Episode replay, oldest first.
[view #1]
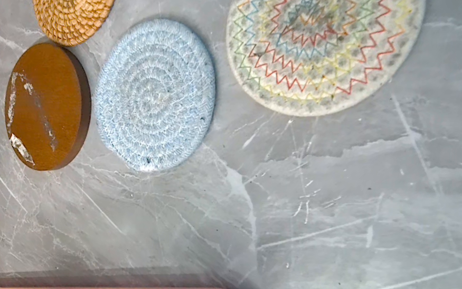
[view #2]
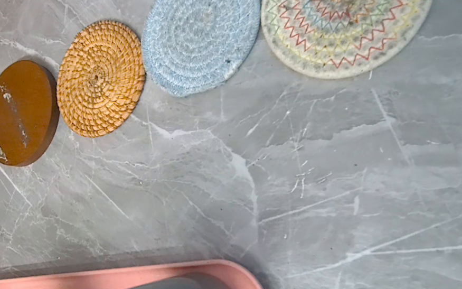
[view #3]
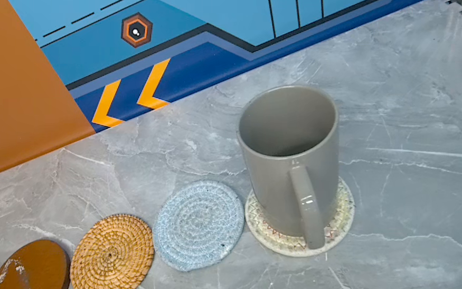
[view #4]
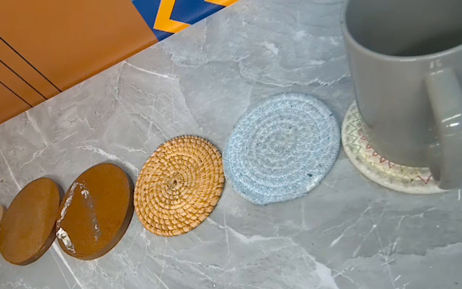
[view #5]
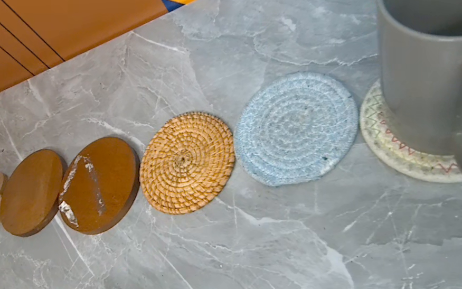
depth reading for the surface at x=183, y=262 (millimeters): 313
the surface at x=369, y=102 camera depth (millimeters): 317
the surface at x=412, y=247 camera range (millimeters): 263
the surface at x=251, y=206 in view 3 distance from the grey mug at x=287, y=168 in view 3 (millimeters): 123
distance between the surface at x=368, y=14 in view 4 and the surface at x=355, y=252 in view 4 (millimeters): 155
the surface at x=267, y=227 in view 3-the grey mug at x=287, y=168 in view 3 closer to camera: grey mug at x=287, y=168 in view 3
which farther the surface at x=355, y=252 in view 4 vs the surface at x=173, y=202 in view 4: surface at x=173, y=202 in view 4
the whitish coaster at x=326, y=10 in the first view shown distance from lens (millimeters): 213
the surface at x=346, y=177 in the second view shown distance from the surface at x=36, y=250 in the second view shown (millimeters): 294
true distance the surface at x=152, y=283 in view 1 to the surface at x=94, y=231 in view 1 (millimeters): 70
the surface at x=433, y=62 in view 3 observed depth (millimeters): 478
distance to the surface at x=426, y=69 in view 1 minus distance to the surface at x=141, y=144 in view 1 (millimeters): -65
